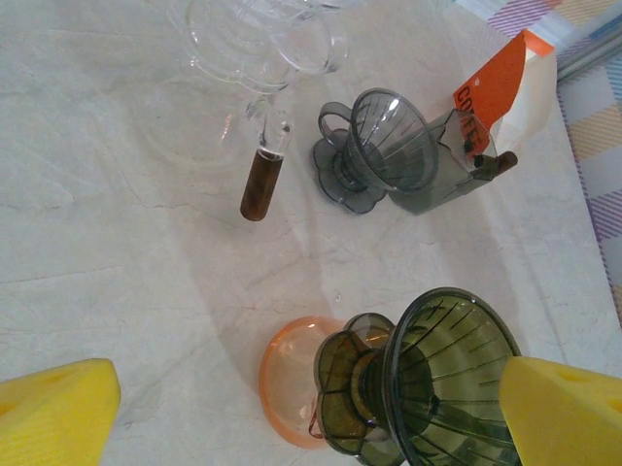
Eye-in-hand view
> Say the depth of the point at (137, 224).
Depth: 29.3 cm.
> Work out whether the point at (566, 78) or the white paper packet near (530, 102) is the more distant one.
The point at (566, 78) is further.
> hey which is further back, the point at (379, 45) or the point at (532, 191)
The more distant is the point at (532, 191).
